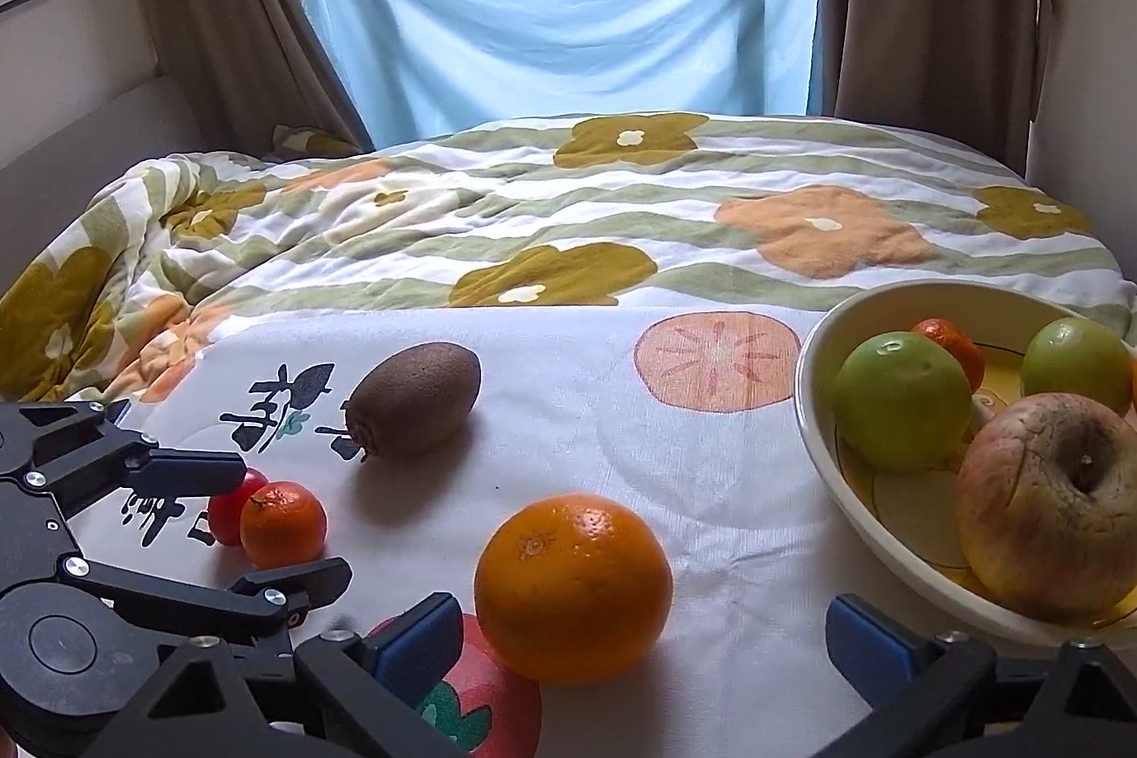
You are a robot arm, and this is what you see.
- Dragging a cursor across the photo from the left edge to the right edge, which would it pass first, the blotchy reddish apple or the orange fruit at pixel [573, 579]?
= the orange fruit
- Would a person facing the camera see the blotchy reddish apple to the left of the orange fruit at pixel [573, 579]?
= yes
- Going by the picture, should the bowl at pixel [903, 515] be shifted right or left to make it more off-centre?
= right
